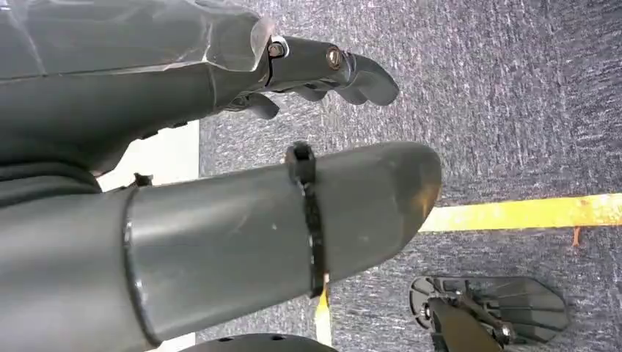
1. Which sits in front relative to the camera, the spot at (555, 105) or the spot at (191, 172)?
The spot at (555, 105)
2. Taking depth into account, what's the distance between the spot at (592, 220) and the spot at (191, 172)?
101.4 cm
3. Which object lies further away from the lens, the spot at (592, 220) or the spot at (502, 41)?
The spot at (502, 41)
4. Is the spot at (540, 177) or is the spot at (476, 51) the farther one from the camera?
The spot at (476, 51)
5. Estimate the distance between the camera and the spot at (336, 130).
71.6 cm
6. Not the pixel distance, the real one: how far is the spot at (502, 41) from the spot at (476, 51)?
4.0 cm
